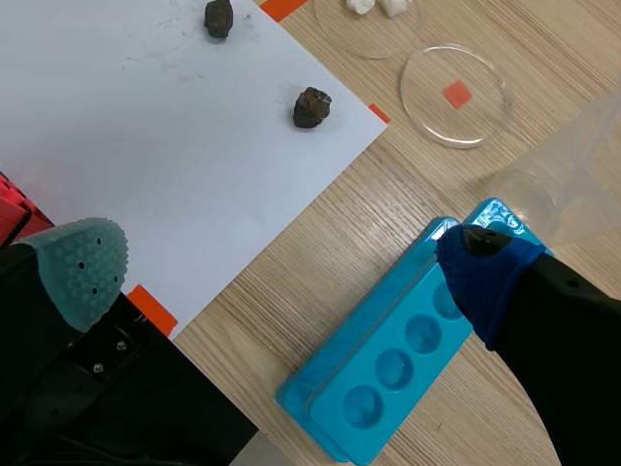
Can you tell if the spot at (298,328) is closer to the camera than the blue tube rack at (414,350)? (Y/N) N
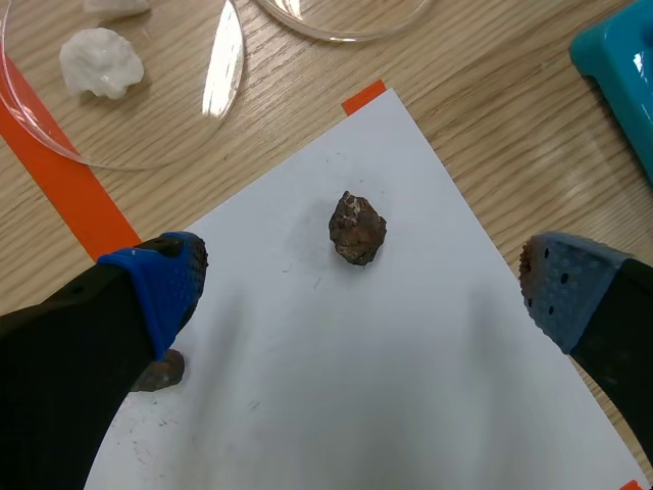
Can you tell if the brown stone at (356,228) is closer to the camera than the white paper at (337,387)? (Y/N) Y
